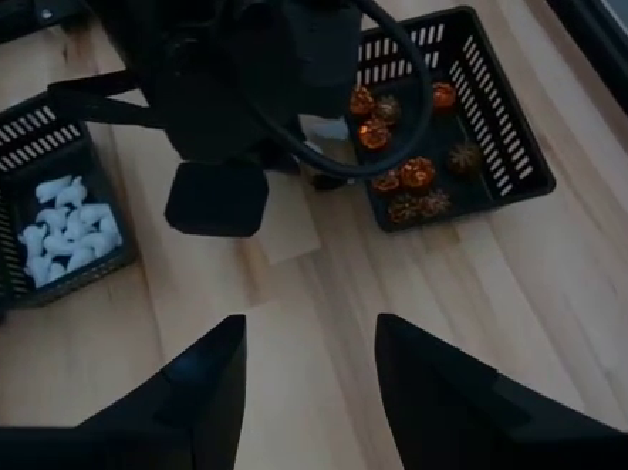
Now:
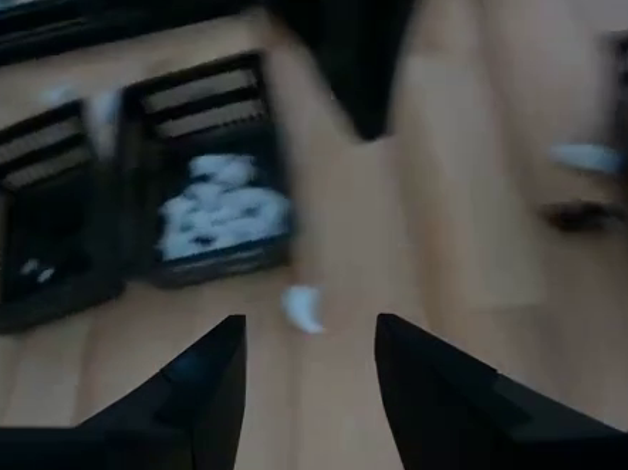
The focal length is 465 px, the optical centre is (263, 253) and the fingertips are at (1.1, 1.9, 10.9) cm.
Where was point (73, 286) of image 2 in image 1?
out of view
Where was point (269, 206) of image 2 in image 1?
[108, 218]
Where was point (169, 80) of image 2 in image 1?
out of view
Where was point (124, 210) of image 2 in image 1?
out of view
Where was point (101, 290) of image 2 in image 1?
out of view
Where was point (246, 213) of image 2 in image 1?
[91, 228]
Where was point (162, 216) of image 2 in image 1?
[23, 246]
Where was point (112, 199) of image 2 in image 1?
out of view
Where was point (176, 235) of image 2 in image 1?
[38, 260]
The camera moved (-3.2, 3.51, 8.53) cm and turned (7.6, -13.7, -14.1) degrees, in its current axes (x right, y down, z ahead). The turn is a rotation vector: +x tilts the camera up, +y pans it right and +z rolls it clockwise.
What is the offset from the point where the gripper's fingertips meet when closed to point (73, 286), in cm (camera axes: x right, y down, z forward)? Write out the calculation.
In image 1: out of view, so can't triangulate
Depth by eye ≈ 26.2 cm
Right of the camera = (x - centre x) × depth / focal length = (73 - 263) × 26.2 / 465 = -10.7 cm
Down from the camera = (y - centre y) × depth / focal length = (286 - 253) × 26.2 / 465 = 1.9 cm
From the fingertips = (right, down, depth) - fingertips = (-10.7, 1.9, 26.2) - (1.1, 1.9, 10.9) = (-11.8, 0.0, 15.3) cm
If I closed now, would that point be between the fingertips? no
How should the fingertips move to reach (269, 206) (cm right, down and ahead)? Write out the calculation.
In image 1: (108, 218)
Lens distortion: small
With the camera's turn undone = (108, 218) rotated by (-7.6, 13.7, 14.1) degrees = (229, 258)
Disparity in y = 258 - 206 = 52 px
Pixels from centre = 258 - 253 = 5 px
Depth = (focal length × move down - pixels from centre × move ahead) / disparity = (465 × 3.51 - 5 × 8.53) / 52 = (1632.15 - 42.65) / 52 = 1589.5 / 52 = 30.6 cm
Right of the camera = (x - centre x) × depth / focal length = (269 - 263) × 30.6 / 465 = 0.4 cm
Down from the camera = (y - centre y) × depth / focal length = (206 - 253) × 30.6 / 465 = -3.1 cm
From the fingertips = (right, down, depth) - fingertips = (0.4, -3.1, 30.6) - (1.1, 1.9, 10.9) = (-0.7, -5.0, 19.7) cm
If I closed now, would that point be between the fingertips? no
